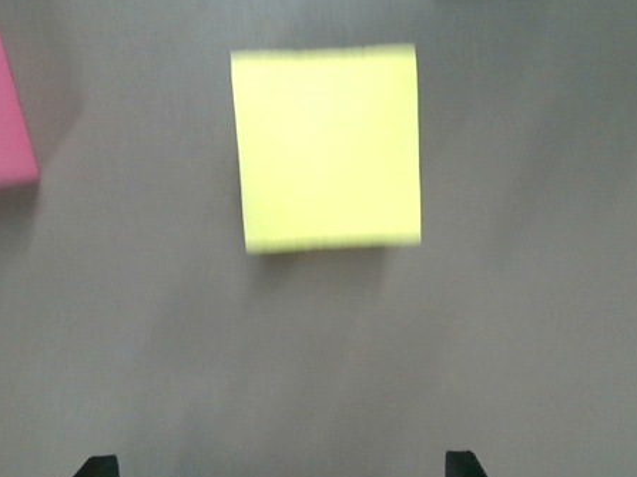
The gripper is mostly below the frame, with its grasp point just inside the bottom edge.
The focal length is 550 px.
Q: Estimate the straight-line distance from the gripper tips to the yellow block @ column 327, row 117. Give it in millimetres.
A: 108
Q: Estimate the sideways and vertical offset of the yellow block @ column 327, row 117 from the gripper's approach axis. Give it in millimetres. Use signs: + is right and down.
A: (13, -104)
